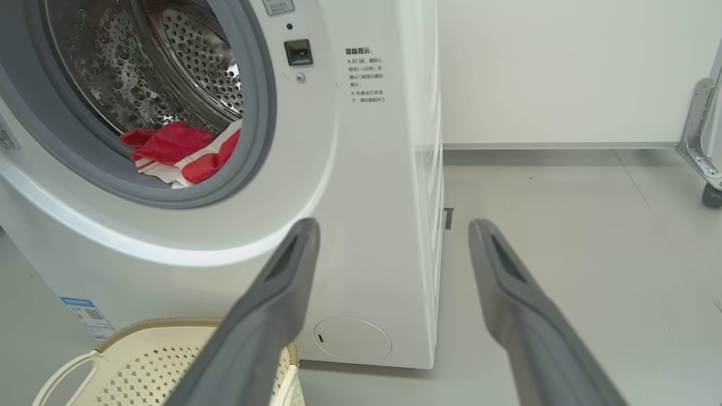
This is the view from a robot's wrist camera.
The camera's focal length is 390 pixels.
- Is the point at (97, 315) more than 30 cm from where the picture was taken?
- Yes
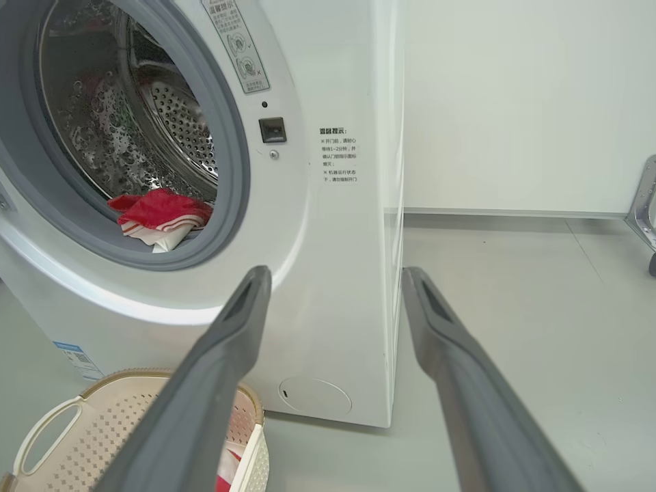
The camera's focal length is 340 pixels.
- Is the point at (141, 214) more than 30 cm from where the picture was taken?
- Yes
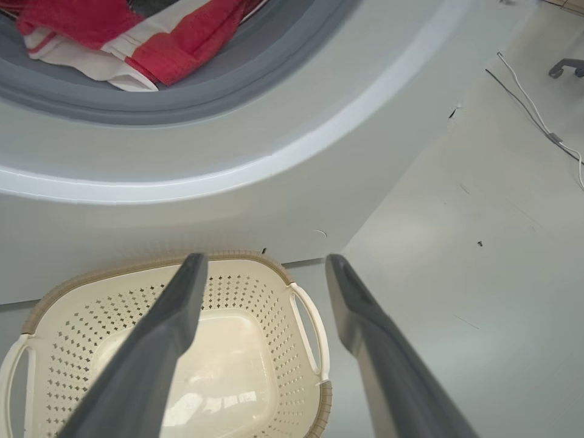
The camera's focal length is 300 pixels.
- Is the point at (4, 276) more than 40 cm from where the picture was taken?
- No
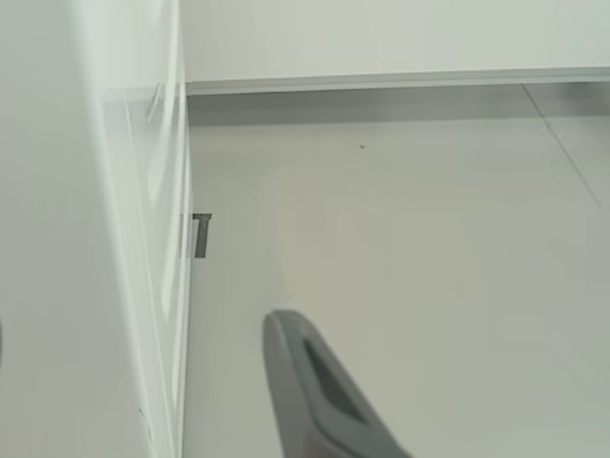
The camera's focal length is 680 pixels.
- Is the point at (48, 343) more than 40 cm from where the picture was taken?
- No
